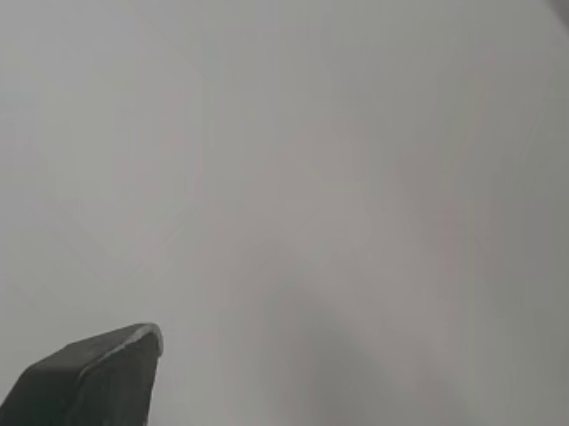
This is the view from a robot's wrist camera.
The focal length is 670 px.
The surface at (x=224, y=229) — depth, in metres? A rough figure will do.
Around 0.18 m.
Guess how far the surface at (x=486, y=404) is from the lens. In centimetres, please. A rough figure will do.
Around 15 cm.
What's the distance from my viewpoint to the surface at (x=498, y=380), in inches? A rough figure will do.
Around 6 in.
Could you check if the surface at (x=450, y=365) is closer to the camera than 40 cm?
Yes.
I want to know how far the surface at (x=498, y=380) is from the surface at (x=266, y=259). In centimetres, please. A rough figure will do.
Around 6 cm.
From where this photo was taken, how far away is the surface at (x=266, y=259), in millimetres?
Around 172 mm.
